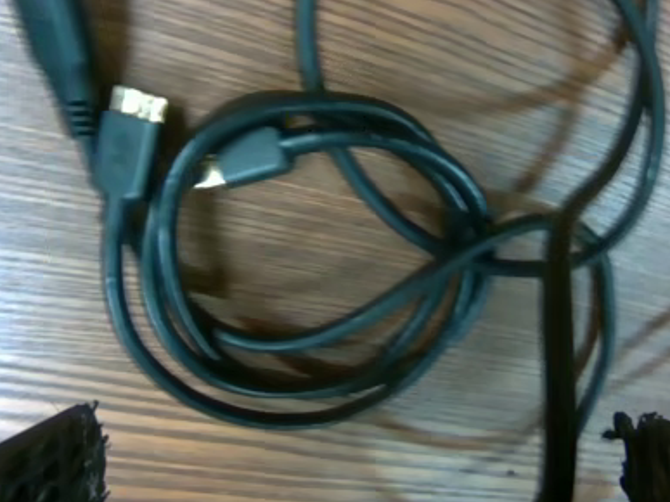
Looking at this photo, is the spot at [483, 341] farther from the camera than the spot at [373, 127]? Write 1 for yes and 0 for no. 1
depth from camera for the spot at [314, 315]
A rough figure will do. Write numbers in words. One hundred eighty-six millimetres.
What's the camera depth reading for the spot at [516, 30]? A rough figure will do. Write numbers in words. One hundred sixty-one millimetres.
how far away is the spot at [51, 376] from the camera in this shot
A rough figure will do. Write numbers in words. One hundred seventy-seven millimetres.
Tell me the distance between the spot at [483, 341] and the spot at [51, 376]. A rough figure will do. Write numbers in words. One hundred forty-three millimetres.
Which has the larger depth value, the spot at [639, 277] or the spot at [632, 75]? The spot at [639, 277].
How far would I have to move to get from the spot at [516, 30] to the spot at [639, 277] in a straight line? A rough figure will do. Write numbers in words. One hundred eight millimetres.
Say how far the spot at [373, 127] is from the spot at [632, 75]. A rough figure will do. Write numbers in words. Ninety-one millimetres.
